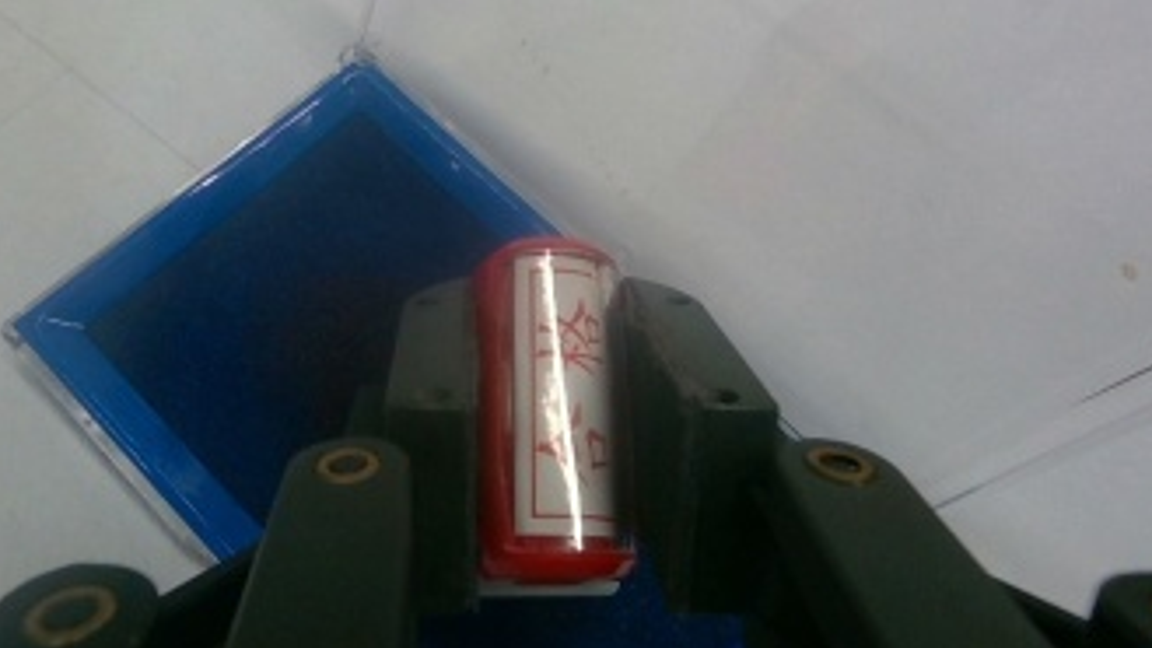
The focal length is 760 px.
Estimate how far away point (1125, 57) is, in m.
0.196
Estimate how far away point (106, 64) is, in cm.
16.9
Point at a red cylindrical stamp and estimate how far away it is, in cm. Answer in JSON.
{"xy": [554, 537], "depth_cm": 8.6}
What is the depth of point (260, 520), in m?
0.125
